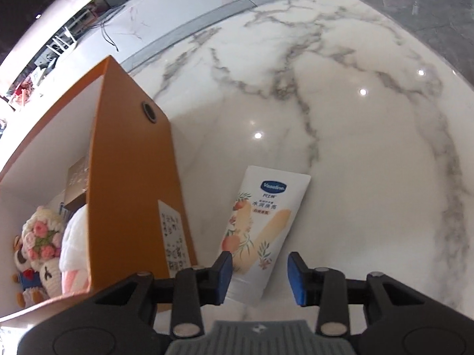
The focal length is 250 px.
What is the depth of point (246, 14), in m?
0.345
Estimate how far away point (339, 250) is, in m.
0.181
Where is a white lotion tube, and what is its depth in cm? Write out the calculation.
Position in the image: (262, 220)
Endpoints: (228, 223), (282, 245)
Size in the image = sqrt((282 - 228)^2 + (245 - 223)^2) = 58 px
True size ≈ 4.5 cm
Distance from the camera = focal length * true size / size in the image = 250 * 4.5 / 58 = 19.4 cm
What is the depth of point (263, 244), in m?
0.176
